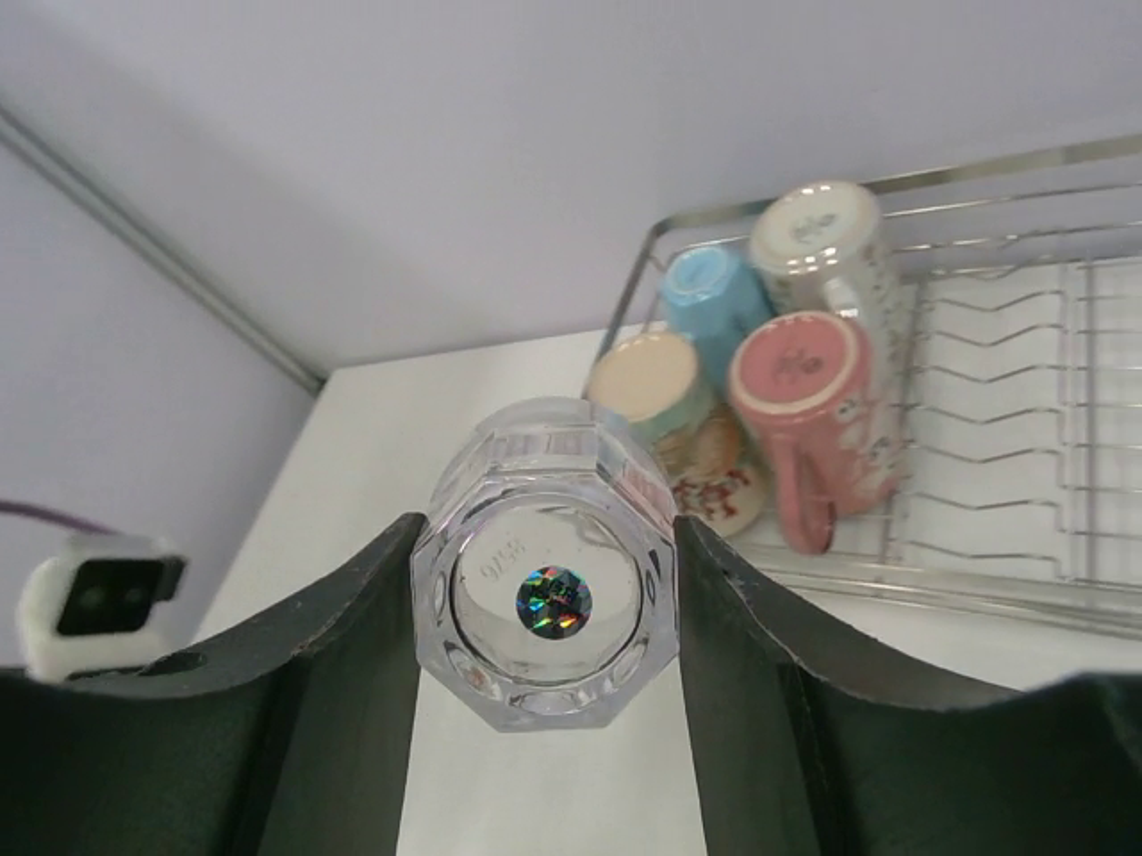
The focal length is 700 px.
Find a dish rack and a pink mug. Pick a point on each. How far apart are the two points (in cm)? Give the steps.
Dish rack: at (1012, 518), depth ~ 44.0 cm
Pink mug: at (803, 391), depth ~ 40.2 cm
Offset in the image plane ~ 16.6 cm
Depth offset = 44.0 - 40.2 = 3.8 cm
Distance = sqrt(offset in the image plane**2 + depth offset**2) = sqrt(16.6**2 + 3.8**2) = 17.0 cm
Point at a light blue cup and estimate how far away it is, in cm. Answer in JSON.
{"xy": [711, 289], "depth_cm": 49.6}
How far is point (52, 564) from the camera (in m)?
0.308
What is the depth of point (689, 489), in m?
0.463
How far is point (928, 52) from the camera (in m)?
0.442
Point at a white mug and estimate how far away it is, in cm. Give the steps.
Position in the image: (818, 248)
Opposite edges: (774, 302), (894, 271)
Apparent size = sqrt((894 - 774)**2 + (302 - 271)**2) = 124 px
True size ~ 8.4 cm
Depth = focal length * true size / apparent size = 700 * 8.4 / 124 = 47.4 cm
